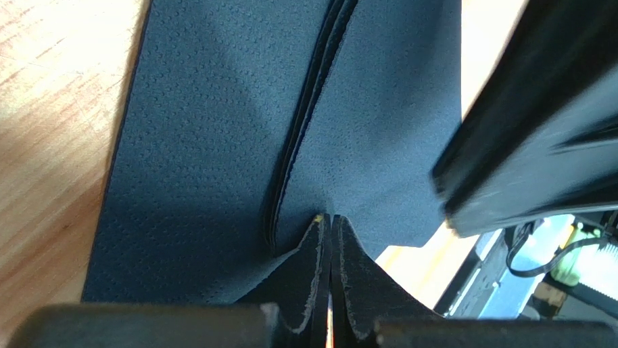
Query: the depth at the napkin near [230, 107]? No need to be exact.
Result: 4 inches
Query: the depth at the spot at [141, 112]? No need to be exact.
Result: 3 inches
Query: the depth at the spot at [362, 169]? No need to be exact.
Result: 6 inches
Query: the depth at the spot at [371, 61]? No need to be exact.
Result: 5 inches
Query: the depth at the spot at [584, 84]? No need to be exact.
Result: 4 inches
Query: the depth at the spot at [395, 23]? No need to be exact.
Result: 5 inches
